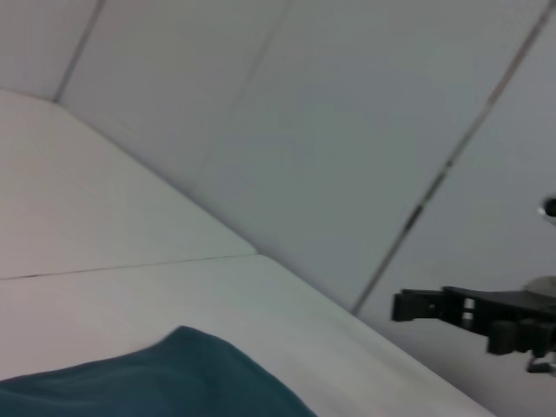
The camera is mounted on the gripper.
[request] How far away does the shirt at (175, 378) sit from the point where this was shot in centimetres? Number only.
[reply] 44.3
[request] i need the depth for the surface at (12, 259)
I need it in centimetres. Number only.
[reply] 49.2
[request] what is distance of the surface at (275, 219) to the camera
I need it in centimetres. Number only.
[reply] 89.6
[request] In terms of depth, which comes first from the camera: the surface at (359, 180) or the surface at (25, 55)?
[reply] surface at (359, 180)
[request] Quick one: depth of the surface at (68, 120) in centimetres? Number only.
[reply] 104.2
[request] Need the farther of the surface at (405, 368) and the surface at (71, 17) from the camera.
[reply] surface at (71, 17)
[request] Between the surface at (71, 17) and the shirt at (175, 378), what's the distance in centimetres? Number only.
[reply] 84.1
